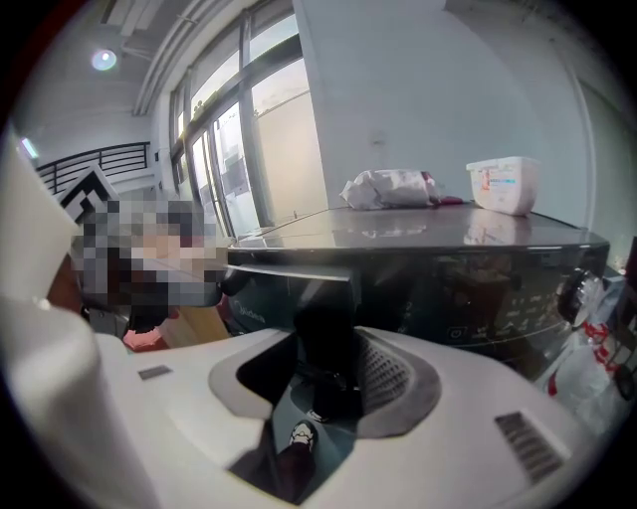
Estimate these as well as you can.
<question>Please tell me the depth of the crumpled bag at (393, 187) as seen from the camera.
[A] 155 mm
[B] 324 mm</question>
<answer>B</answer>
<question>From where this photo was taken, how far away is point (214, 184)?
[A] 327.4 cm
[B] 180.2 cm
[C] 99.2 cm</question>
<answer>B</answer>
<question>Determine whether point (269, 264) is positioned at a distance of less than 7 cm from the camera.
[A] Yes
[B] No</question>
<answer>B</answer>
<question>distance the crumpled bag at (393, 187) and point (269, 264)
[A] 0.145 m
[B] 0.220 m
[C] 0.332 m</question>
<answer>C</answer>
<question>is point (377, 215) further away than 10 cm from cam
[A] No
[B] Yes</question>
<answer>B</answer>
